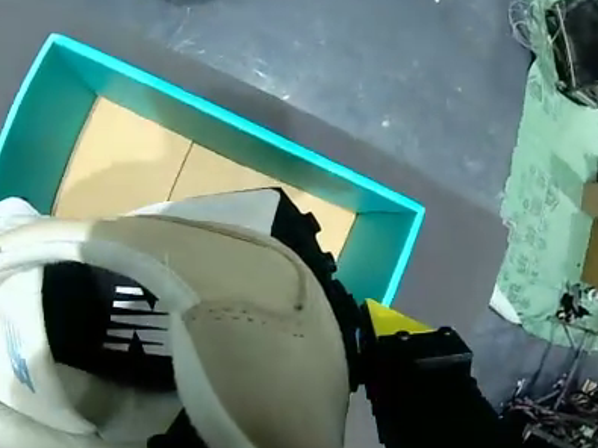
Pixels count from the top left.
| pixel <379, 76> vs pixel <218, 76> nearer | pixel <218, 76> |
| pixel <374, 35> / pixel <379, 76> distance | 20.0 cm |
| closest to lens, pixel <241, 141> or pixel <374, 35> | pixel <241, 141> |
